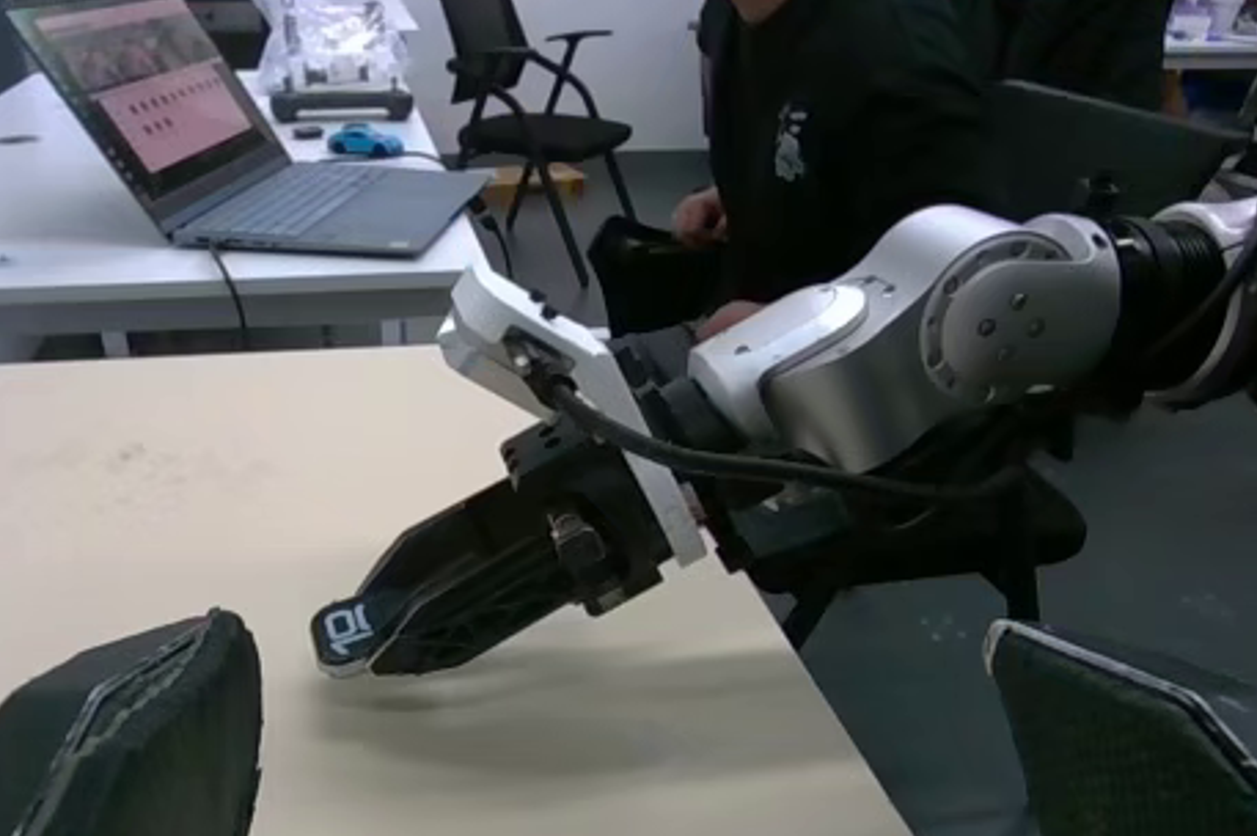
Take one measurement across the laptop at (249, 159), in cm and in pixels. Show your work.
Physical size ≈ 34.8 cm
Opposite edges: (12, 15), (409, 257)
Size in pixels = √((409 − 12)² + (257 − 15)²) = 465 px
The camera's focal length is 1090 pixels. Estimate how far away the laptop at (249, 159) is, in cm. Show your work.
Depth = focal length × physical size ÷ size in pixels = 1090 × 34.8 ÷ 465 = 81.6 cm
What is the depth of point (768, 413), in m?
0.332
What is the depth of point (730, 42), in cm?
96.0
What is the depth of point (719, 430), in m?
0.331
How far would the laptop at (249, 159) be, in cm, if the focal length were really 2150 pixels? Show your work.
Depth = focal length × physical size ÷ size in pixels = 2150 × 34.8 ÷ 465 = 160.9 cm
